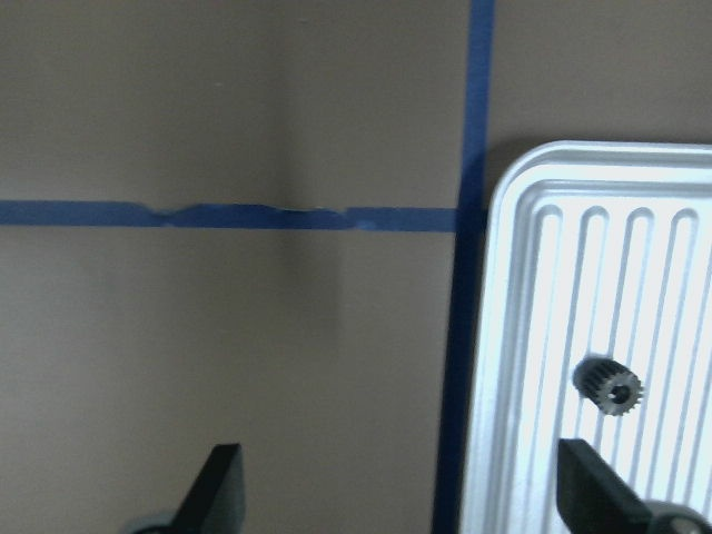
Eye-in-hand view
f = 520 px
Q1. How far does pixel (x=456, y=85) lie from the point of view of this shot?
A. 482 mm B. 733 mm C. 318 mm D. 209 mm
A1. D

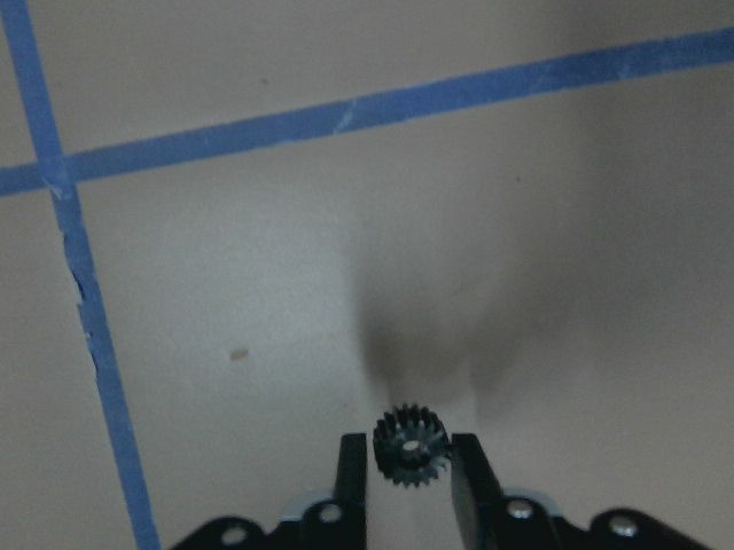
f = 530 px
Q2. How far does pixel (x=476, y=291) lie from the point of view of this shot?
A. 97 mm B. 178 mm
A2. B

